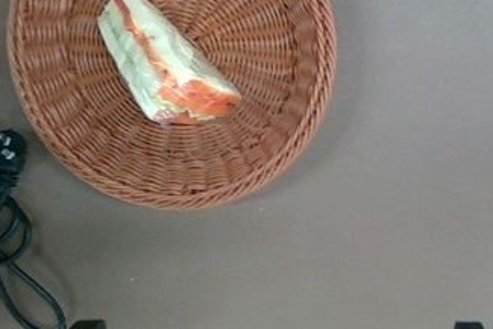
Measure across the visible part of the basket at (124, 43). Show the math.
Actual span: about 29.0 cm
Opposite edges: (8, 43), (334, 43)
Span in pixels = 334 - 8 = 326 px
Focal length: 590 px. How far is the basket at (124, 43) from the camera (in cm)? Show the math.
Depth = focal length * actual span / span in pixels = 590 * 29.0 / 326 = 52.5 cm
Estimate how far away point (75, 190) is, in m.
0.600
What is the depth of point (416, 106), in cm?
60.3
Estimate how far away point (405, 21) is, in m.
0.585
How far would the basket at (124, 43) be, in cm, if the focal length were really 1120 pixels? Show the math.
Depth = focal length * actual span / span in pixels = 1120 * 29.0 / 326 = 99.6 cm
